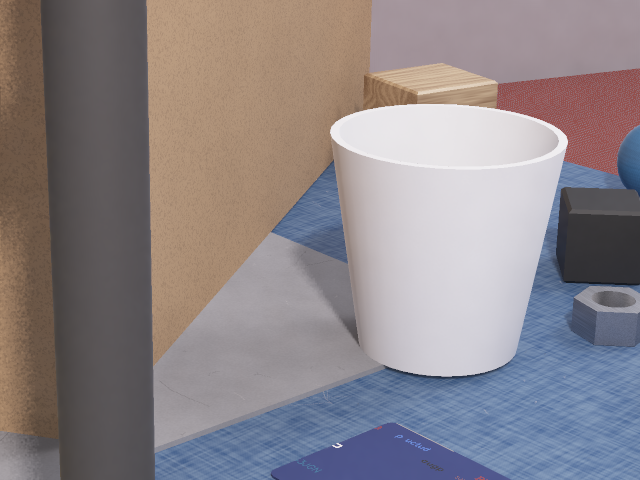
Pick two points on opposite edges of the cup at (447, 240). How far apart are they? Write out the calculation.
Actual span ≈ 6.8 cm
Opposite edges: (345, 240), (543, 240)
Apparent span = 543 - 345 = 198 px
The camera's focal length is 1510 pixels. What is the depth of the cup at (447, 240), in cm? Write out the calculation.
Distance from the camera = focal length · actual span / apparent span = 1510 · 6.8 / 198 = 51.9 cm
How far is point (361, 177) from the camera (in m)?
0.503
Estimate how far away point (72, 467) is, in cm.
33.9
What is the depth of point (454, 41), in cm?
438.2
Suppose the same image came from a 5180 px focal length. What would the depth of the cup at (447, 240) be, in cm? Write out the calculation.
Distance from the camera = focal length · actual span / apparent span = 5180 · 6.8 / 198 = 177.9 cm
